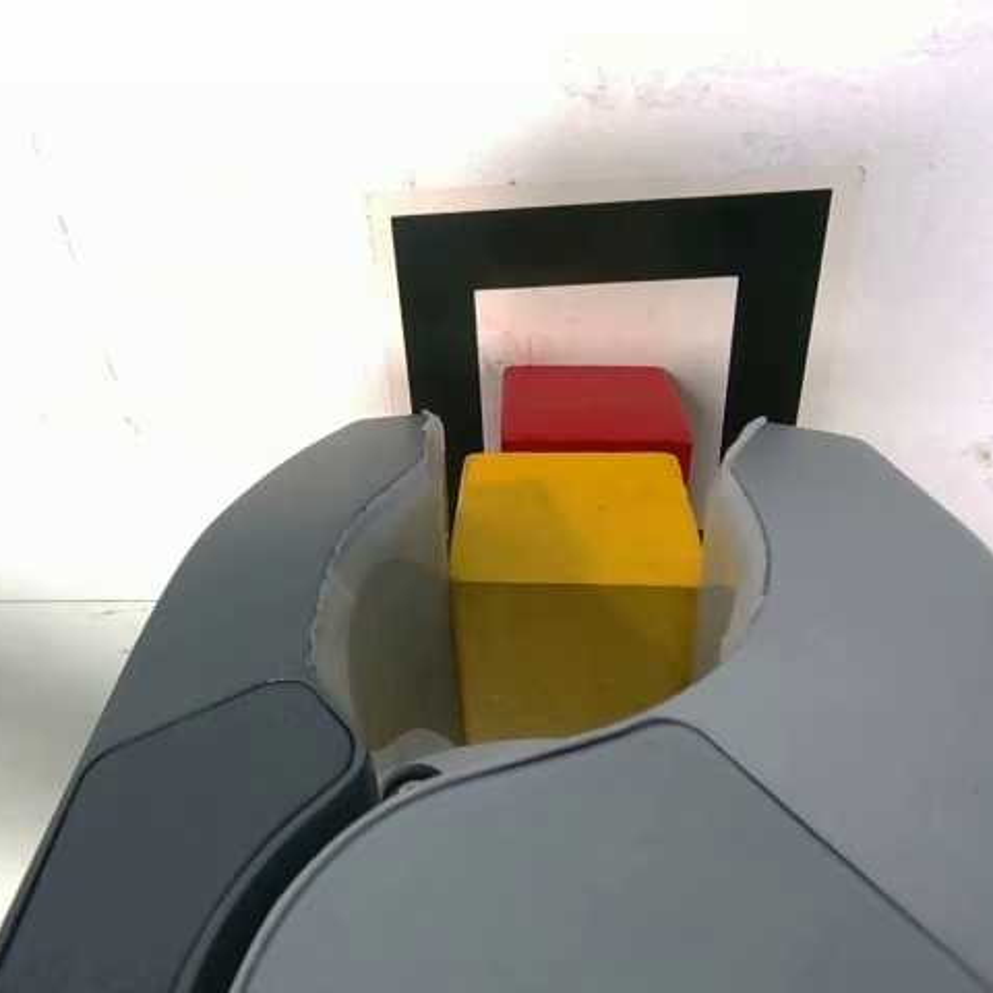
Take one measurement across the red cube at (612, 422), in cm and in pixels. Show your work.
True size ≈ 3.9 cm
Edges: (502, 419), (690, 425)
Apparent size = sqrt((690 - 502)^2 + (425 - 419)^2) = 188 px
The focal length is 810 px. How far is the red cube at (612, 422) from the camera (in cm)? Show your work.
Depth = focal length * true size / apparent size = 810 * 3.9 / 188 = 16.8 cm
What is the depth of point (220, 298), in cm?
19.9
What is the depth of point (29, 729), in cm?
28.7
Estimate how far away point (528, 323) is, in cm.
19.6
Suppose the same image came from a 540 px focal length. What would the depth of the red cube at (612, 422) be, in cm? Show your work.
Depth = focal length * true size / apparent size = 540 * 3.9 / 188 = 11.2 cm
